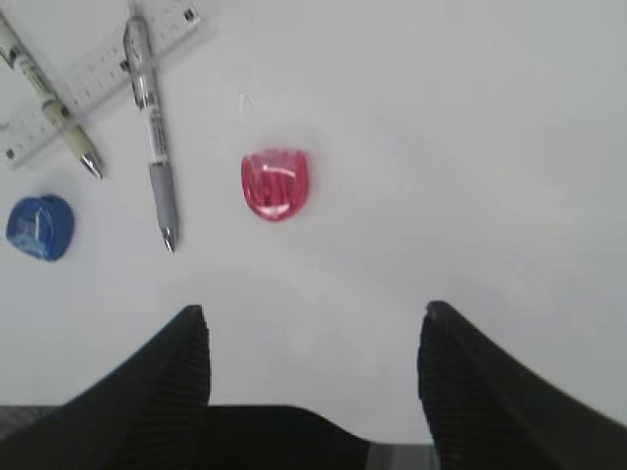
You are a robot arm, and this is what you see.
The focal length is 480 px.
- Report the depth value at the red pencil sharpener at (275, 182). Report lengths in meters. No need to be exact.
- 0.27 m
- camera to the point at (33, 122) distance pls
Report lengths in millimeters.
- 307 mm
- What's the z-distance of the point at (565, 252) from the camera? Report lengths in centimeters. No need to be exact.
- 26 cm
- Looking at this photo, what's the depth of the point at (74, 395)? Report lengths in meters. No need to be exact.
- 0.35 m
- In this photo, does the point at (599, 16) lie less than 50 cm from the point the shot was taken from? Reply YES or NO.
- YES
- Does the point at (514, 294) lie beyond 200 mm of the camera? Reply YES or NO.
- YES
